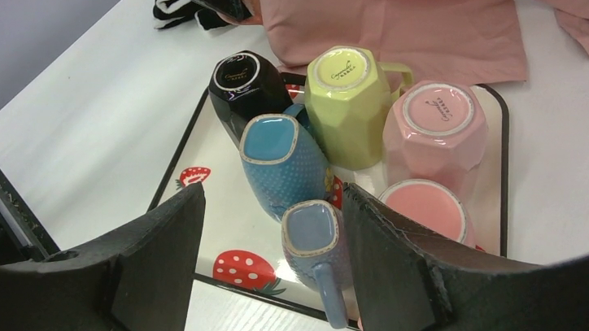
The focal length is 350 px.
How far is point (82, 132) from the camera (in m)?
0.529
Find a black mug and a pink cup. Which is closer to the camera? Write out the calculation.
Black mug: pixel (247, 89), depth ≈ 31.9 cm
Pink cup: pixel (436, 128), depth ≈ 24.8 cm
Comparison: 24.8 < 31.9
Answer: pink cup
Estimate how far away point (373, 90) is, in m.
0.290
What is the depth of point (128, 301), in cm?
7.3
